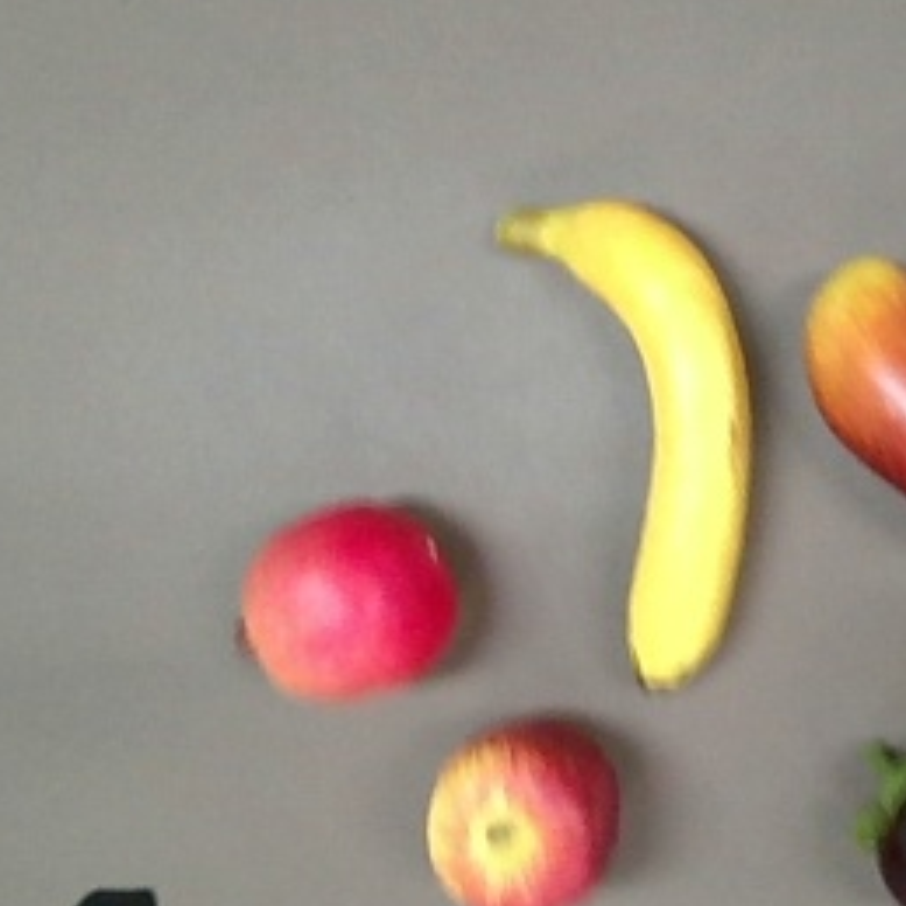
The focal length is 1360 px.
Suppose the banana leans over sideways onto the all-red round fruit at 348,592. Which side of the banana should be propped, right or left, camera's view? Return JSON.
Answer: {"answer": "left"}
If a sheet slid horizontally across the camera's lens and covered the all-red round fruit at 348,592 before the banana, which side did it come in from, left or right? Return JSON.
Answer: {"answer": "left"}
